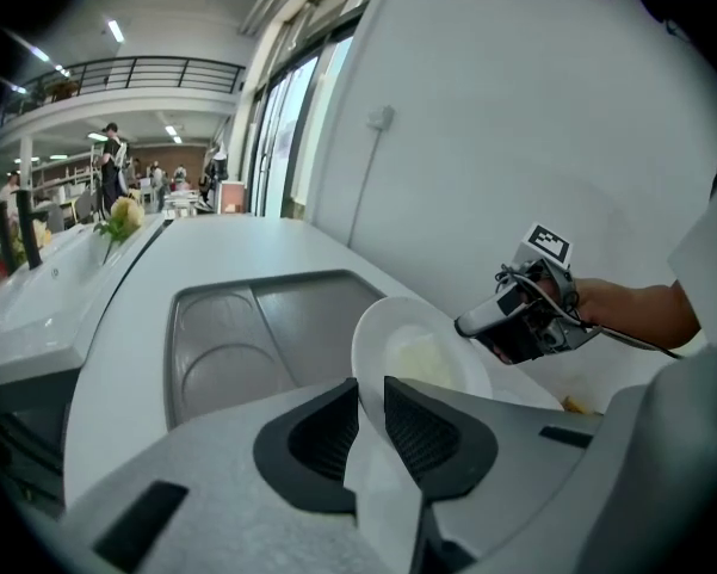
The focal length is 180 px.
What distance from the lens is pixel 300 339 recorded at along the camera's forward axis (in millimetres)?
211

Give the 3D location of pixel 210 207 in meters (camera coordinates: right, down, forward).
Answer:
(-2.989, -1.619, 2.902)

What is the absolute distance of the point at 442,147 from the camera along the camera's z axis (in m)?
0.43

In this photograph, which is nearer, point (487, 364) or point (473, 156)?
point (487, 364)

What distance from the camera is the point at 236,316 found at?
0.20m

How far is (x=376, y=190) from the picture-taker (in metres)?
0.63

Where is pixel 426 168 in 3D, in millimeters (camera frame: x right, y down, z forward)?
(208, -368, 482)

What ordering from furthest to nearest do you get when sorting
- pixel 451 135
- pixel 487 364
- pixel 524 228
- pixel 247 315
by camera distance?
pixel 451 135
pixel 524 228
pixel 487 364
pixel 247 315

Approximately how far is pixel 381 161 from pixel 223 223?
63.9 cm

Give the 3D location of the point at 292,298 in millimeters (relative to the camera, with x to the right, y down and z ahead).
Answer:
(-104, 19, 277)

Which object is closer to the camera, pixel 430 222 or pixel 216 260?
pixel 216 260

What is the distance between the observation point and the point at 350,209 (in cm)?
73.5

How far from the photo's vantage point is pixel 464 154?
39.3 cm

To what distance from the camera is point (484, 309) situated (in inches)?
6.62

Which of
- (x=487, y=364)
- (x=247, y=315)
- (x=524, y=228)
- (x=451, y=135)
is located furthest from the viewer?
(x=451, y=135)

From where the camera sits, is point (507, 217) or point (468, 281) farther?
point (468, 281)

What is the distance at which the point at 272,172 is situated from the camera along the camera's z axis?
1898 millimetres

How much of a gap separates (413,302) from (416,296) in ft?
0.92

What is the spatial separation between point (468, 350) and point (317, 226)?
90.6 cm

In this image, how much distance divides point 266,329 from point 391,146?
0.69 metres

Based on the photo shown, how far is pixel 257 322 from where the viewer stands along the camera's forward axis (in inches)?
8.20

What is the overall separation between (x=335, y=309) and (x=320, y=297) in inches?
1.50

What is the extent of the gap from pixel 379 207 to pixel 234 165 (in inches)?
161.76
